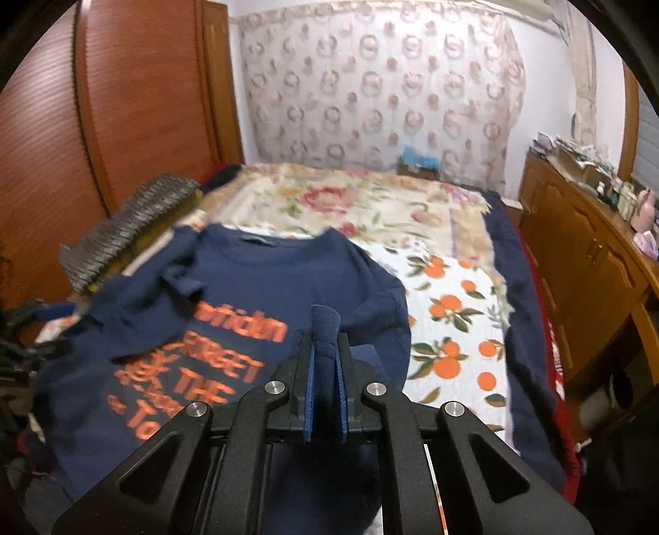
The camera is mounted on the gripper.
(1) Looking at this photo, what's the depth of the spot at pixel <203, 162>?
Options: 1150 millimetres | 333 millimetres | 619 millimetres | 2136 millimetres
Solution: 1150 millimetres
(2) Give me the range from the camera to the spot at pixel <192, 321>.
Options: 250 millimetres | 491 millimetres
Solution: 250 millimetres
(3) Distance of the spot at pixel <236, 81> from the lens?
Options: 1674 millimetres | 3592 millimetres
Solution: 1674 millimetres
